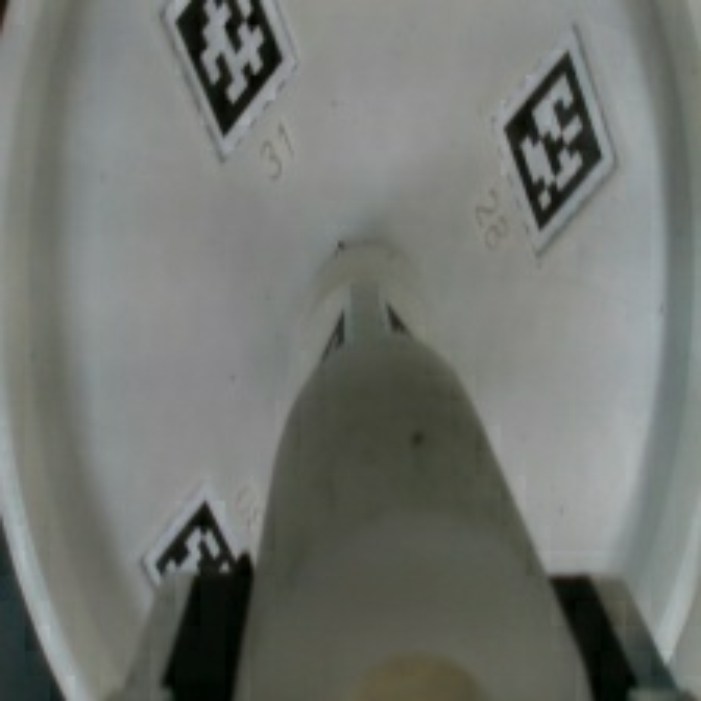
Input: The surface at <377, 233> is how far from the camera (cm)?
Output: Roughly 13.8 cm
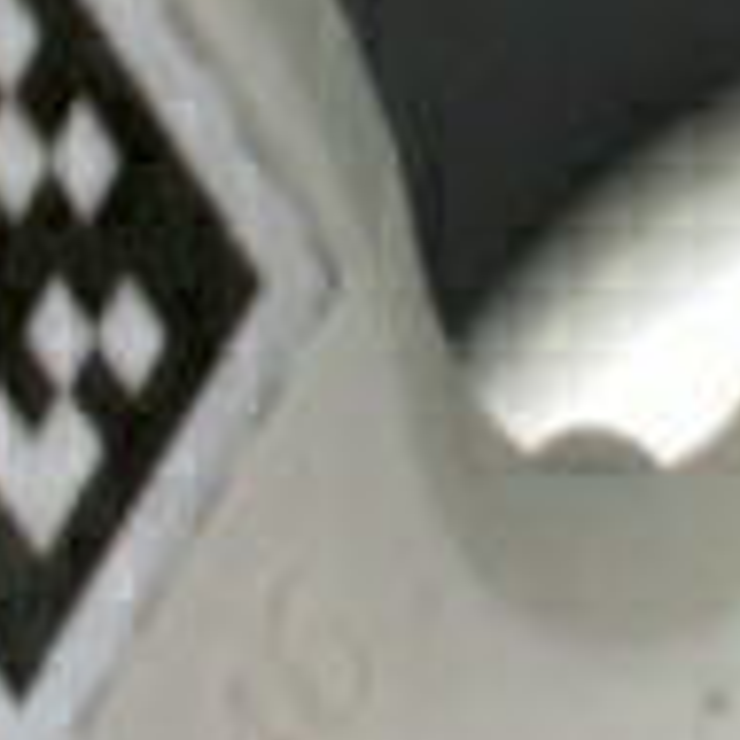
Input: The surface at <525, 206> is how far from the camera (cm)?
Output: Roughly 17.8 cm
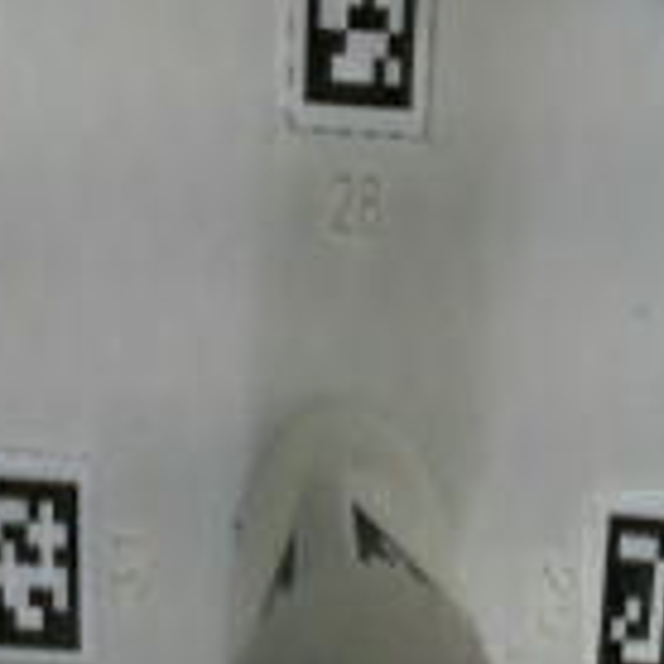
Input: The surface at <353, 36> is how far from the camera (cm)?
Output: Roughly 14.0 cm
